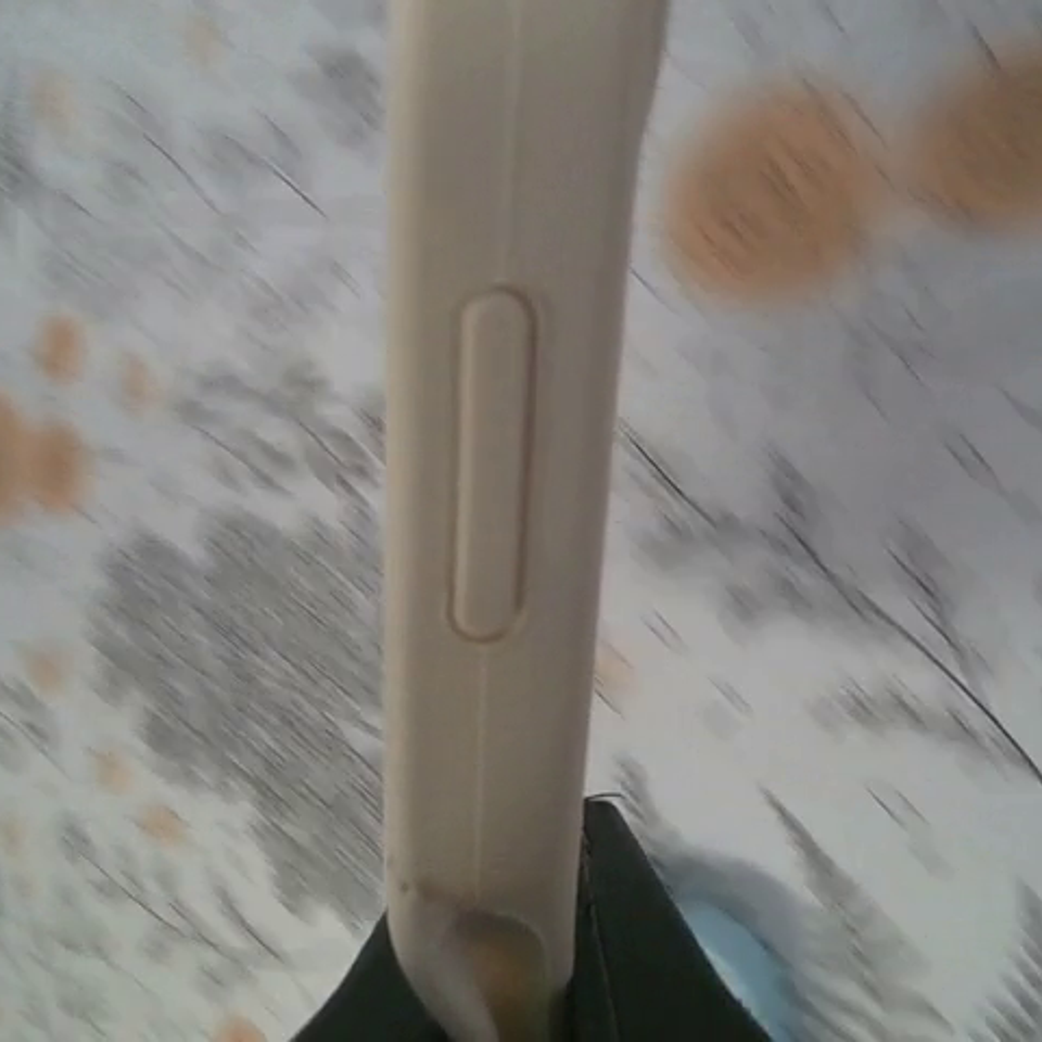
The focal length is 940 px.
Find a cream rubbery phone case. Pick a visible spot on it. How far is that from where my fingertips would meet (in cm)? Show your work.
Where the fingertips would meet: at (530, 861), depth ≈ 9.5 cm
Cream rubbery phone case: at (500, 435), depth ≈ 4.9 cm
Ahead = object depth - fingertip depth = 4.9 - 9.5 = -4.6 cm
Right of the fingertips ≈ -0.3 cm
Down from the fingertips ≈ -3.9 cm
Straight-line distance = √(ahead² + right² + down²) = √((-4.6)² + (-0.3)² + (-3.9)²) = 6.0 cm
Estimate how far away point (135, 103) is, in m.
0.276
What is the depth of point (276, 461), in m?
0.243
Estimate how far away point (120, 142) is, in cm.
28.1
